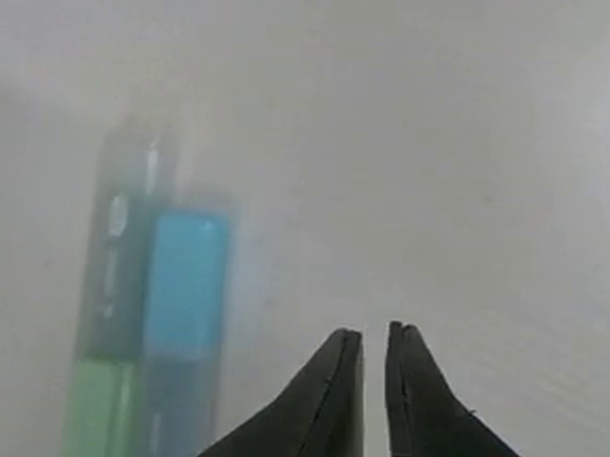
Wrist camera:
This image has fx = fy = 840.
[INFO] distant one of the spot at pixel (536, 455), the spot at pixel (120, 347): the spot at pixel (120, 347)
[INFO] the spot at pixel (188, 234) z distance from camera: 27.5 cm
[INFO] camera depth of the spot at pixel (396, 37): 26.7 cm
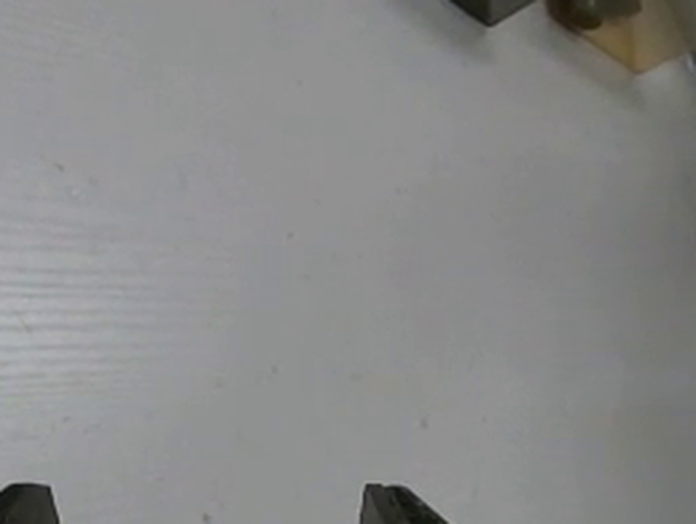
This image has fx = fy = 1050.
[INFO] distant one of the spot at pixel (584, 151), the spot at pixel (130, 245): the spot at pixel (584, 151)
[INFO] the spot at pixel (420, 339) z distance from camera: 39.2 cm
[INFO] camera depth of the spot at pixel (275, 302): 34.9 cm
